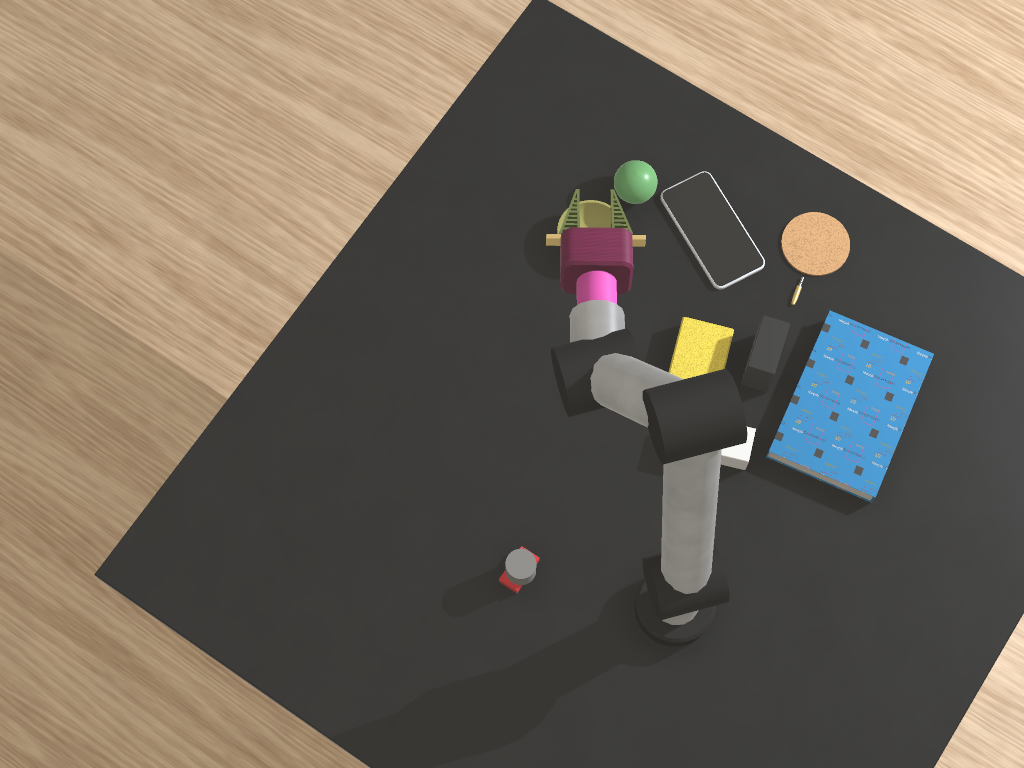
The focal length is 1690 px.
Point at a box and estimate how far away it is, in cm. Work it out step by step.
Location: (765, 353)
Edge pixels: (754, 388), (776, 319)
Size in pixels = √((776 − 754)² + (388 − 319)²) = 72 px
Actual size ≈ 9.3 cm
Distance = focal length × actual size / size in pixels = 1690 × 9.3 / 72 = 218.3 cm
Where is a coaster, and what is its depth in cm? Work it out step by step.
Location: (815, 244)
Edge pixels: (781, 244), (849, 244)
Size in pixels = 849 − 781 = 68 px
Actual size ≈ 8.8 cm
Distance = focal length × actual size / size in pixels = 1690 × 8.8 / 68 = 218.7 cm
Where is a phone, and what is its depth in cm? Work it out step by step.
Location: (712, 230)
Edge pixels: (682, 181), (742, 278)
Size in pixels = √((742 − 682)² + (278 − 181)²) = 114 px
Actual size ≈ 15.4 cm
Distance = focal length × actual size / size in pixels = 1690 × 15.4 / 114 = 228.3 cm
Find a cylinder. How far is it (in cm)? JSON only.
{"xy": [520, 566], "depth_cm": 201.3}
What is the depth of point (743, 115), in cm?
225.9
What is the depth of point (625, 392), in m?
1.624
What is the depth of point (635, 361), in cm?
165.1
